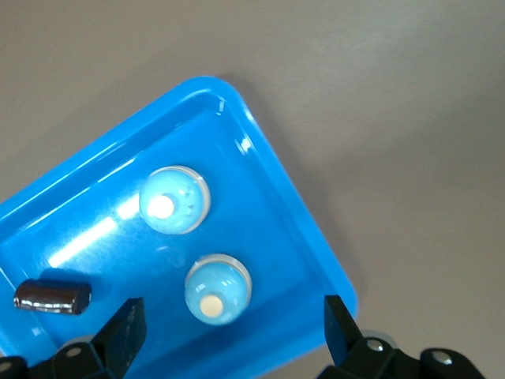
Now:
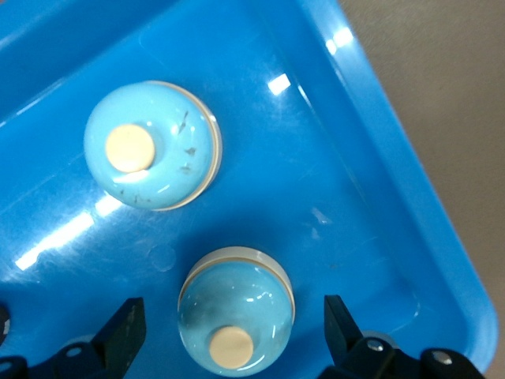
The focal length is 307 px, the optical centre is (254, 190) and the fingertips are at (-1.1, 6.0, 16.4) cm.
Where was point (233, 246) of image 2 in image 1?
[216, 253]
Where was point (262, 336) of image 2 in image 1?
[227, 302]
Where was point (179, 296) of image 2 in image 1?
[185, 281]
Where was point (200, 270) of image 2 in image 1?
[197, 267]
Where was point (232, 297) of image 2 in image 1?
[213, 281]
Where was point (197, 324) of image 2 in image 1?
[194, 295]
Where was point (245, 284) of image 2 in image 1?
[220, 274]
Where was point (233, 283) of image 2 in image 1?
[213, 273]
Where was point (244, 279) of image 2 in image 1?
[220, 271]
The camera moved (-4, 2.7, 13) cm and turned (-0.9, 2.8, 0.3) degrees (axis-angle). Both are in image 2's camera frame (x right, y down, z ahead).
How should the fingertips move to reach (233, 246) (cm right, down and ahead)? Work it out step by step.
Match in image 1: (216, 253)
Lens distortion: small
With the camera's turn undone = (216, 253) rotated by (0.9, -2.8, -0.3) degrees = (201, 249)
Parallax in x = 201 - 233 = -32 px
Pixels from centre = 201 - 254 = -53 px
Depth = (focal length · move right - pixels from centre · move ahead) / parallax = (307 · (-4) - (-53) · 13) / (-32) = (-1228 - (-689)) / (-32) = -539 / (-32) = 16.8 cm
Right of the camera = (x - centre x) · depth / focal length = (233 - 254) · 16.8 / 307 = -1.1 cm
Down from the camera = (y - centre y) · depth / focal length = (246 - 190) · 16.8 / 307 = 3.1 cm
From the fingertips = (right, down, depth) - fingertips = (-1.1, 3.1, 16.8) - (-1.1, 6.0, 16.4) = (0.0, -2.9, 0.4) cm
If I closed now, would that point be between the fingertips? no
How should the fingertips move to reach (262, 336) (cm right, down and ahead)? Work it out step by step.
Match in image 1: (227, 302)
Lens distortion: small
With the camera's turn undone = (227, 302) rotated by (0.9, -2.8, -0.3) degrees = (213, 297)
Parallax in x = 213 - 262 = -49 px
Pixels from centre = 213 - 254 = -41 px
Depth = (focal length · move right - pixels from centre · move ahead) / parallax = (307 · (-4) - (-41) · 13) / (-49) = (-1228 - (-533)) / (-49) = -695 / (-49) = 14.2 cm
Right of the camera = (x - centre x) · depth / focal length = (262 - 254) · 14.2 / 307 = 0.4 cm
Down from the camera = (y - centre y) · depth / focal length = (336 - 190) · 14.2 / 307 = 6.8 cm
From the fingertips = (right, down, depth) - fingertips = (0.4, 6.8, 14.2) - (-1.1, 6.0, 16.4) = (1.5, 0.8, -2.2) cm
If I closed now, would that point be between the fingertips? yes
